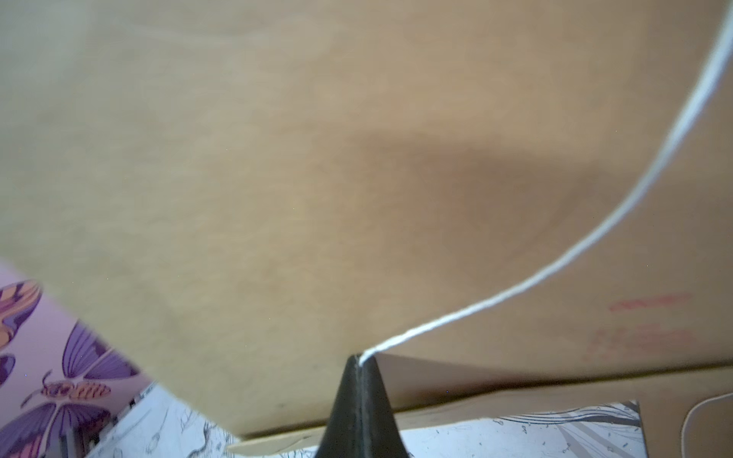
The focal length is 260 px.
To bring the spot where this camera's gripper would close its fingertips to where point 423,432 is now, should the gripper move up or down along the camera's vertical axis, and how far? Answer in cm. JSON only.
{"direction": "down", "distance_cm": 16.2}

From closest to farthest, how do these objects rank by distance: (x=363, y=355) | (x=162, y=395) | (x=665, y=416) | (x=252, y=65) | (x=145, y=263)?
(x=252, y=65) → (x=145, y=263) → (x=363, y=355) → (x=665, y=416) → (x=162, y=395)

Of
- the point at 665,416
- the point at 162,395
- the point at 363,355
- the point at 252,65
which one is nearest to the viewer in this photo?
the point at 252,65

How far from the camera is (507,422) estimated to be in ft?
0.869

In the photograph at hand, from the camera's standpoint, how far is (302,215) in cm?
5.6

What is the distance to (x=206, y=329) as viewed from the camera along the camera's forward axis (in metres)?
0.078

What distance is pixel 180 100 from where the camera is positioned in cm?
4.3

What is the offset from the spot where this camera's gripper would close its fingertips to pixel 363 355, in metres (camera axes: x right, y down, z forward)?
(0.000, -0.008, -0.005)

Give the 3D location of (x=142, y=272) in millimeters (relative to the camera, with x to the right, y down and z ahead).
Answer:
(-54, 11, 63)

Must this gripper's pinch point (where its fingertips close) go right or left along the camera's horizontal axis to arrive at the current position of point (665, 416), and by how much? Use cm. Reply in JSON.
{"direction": "right", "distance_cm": 27.2}

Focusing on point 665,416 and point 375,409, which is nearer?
point 375,409

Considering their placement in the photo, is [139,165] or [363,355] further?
[363,355]

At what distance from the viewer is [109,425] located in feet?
1.478

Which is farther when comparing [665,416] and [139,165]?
[665,416]

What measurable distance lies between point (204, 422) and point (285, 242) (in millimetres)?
464

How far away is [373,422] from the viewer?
2.56 inches

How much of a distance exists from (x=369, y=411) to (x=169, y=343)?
65mm

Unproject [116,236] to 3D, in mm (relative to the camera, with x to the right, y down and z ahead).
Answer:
(-54, 2, 57)

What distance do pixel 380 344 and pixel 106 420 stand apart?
0.688m

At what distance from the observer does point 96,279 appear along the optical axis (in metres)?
0.064

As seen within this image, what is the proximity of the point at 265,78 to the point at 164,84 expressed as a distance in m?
0.017

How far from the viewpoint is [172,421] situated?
0.394m

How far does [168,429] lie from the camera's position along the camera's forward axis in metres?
0.389

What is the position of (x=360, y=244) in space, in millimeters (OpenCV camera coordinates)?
(0, 5, 62)

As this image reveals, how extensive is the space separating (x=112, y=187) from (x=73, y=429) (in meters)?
0.688

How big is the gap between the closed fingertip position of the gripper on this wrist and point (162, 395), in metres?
0.525
